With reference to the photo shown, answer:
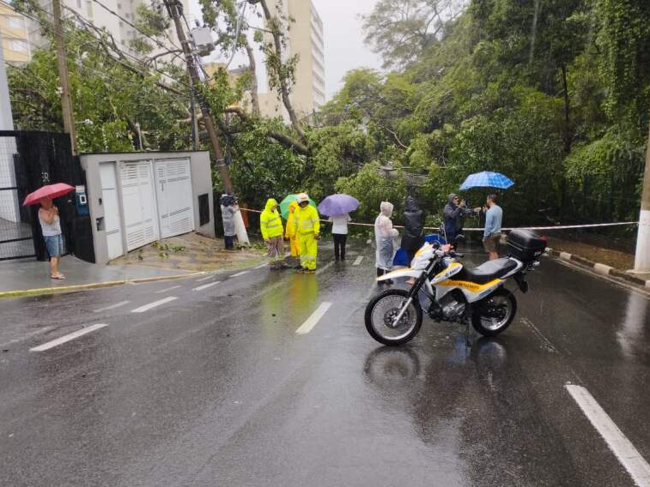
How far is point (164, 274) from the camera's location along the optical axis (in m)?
13.1

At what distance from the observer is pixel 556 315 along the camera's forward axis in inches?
336

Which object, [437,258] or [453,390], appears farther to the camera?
[437,258]

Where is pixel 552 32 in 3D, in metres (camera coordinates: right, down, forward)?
(8.21, -7.64, 19.94)

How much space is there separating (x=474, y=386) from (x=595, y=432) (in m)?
1.27

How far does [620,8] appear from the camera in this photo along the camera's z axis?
12.9 meters

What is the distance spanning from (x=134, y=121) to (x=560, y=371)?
22397mm

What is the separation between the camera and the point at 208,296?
34.3ft

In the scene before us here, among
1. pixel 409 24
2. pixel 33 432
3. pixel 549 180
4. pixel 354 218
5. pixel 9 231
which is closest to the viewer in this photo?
pixel 33 432

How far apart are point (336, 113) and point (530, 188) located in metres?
24.8

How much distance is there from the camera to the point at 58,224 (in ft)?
38.6

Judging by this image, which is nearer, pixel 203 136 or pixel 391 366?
pixel 391 366

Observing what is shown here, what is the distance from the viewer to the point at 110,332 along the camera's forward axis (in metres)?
7.81

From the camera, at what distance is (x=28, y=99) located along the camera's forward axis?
894 inches

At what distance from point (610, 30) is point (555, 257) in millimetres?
6064

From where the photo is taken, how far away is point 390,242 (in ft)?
36.3

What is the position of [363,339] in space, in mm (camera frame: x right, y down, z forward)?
(499, 1244, 7163)

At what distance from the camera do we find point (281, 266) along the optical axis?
14.0 m

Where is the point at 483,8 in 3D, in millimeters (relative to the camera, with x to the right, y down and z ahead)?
(6168, -9149, 21500)

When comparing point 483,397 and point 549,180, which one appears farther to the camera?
point 549,180

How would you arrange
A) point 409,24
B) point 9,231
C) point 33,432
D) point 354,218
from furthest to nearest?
1. point 409,24
2. point 354,218
3. point 9,231
4. point 33,432

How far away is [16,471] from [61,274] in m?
8.87

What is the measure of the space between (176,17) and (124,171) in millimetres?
6860
